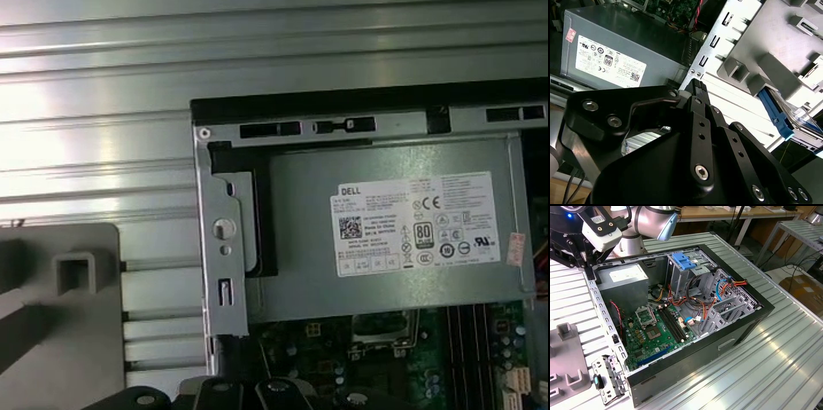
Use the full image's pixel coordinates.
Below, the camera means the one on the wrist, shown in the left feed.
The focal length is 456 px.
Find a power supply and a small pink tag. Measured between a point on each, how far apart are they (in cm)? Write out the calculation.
Power supply: pixel (303, 275), depth: about 20.7 cm
Small pink tag: pixel (516, 242), depth: about 21.0 cm
Difference in the image plane: about 10.2 cm
Depth difference = 21.0 - 20.7 = 0.3 cm
Straight-line distance = sqrt(difference in the image plane^2 + depth difference^2) = sqrt(10.2^2 + 0.3^2) = 10.2 cm
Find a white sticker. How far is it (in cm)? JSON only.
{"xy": [415, 224], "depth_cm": 20.9}
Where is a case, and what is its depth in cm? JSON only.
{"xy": [208, 245], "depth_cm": 19.2}
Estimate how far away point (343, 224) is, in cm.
20.8
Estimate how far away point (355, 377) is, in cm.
34.2
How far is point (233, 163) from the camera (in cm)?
19.7
